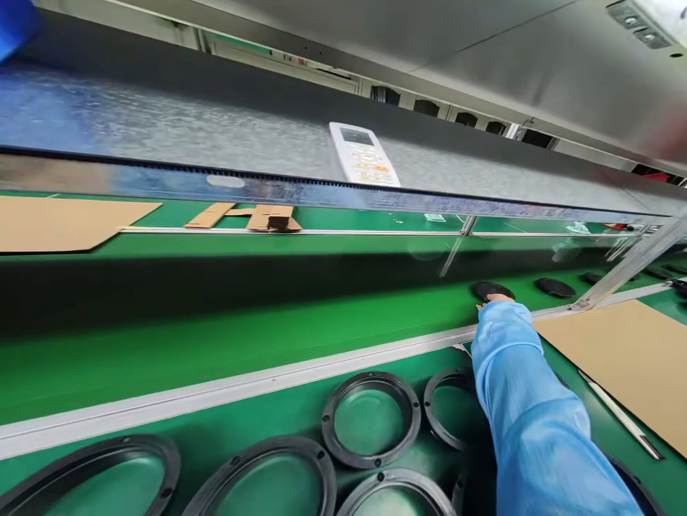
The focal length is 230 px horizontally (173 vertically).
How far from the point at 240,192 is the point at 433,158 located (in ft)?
0.855

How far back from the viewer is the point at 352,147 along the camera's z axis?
0.242 m

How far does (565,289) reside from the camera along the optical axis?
0.582m

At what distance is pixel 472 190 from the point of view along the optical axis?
276 millimetres

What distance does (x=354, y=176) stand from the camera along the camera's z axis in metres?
0.210

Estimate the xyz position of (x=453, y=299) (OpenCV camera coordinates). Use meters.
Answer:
(0.314, 0.161, 0.606)

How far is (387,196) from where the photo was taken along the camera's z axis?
20.6 centimetres

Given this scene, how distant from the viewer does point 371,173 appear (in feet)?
0.691

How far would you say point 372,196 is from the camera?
20.4 centimetres

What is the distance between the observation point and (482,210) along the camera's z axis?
0.760ft

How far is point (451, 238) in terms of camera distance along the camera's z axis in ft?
3.647

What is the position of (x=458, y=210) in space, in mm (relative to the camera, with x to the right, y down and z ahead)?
(124, -70, 226)

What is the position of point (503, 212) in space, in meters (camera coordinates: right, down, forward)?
(0.193, -0.075, 0.238)
